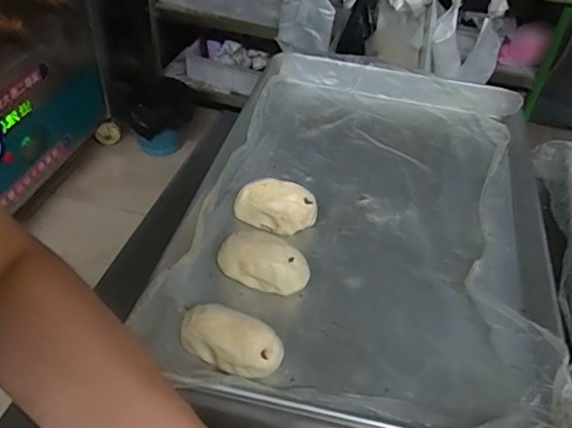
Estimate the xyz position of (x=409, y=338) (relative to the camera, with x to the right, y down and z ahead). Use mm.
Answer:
(128, 129, 563)

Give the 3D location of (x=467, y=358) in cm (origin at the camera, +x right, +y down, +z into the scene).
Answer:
(18.2, 14.4, 54.3)

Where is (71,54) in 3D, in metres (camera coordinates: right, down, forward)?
(-0.723, -0.539, 1.840)

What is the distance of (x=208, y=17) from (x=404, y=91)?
1512mm

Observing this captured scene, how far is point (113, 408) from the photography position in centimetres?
32.0

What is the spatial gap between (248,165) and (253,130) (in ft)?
0.218

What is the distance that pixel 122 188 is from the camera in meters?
2.166

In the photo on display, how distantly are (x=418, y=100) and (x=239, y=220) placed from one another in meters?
0.410

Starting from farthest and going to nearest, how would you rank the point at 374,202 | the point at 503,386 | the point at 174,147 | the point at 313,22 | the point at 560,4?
the point at 174,147, the point at 313,22, the point at 560,4, the point at 374,202, the point at 503,386

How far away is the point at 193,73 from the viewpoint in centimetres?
241.0

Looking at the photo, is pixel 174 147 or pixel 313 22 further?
pixel 174 147

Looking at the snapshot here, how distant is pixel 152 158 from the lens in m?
2.233

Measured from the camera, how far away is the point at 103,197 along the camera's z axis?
84.27 inches

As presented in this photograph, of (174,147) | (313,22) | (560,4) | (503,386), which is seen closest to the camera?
(503,386)

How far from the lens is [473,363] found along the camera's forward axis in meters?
0.537

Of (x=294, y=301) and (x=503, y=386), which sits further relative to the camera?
(x=294, y=301)

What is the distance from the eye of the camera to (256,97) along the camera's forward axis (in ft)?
2.649

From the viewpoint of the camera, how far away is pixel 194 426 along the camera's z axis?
318 millimetres

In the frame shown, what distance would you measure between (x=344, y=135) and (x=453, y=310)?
341mm

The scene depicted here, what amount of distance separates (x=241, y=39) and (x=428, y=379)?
198.5 cm

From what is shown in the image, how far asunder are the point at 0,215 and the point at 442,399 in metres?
0.402

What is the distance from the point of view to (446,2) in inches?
70.46

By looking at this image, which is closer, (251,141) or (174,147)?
(251,141)
